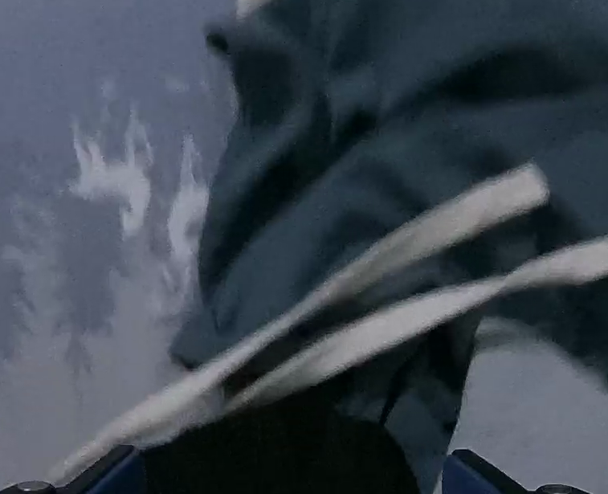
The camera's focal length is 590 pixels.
distance camera pixel (454, 402)
Give it in mm.
Answer: 231 mm
Could you work out the distance between pixel (454, 402) and pixel (416, 299) in mm?
Answer: 45 mm
How far back from the lens is pixel (87, 2) in mm?
Answer: 319 mm
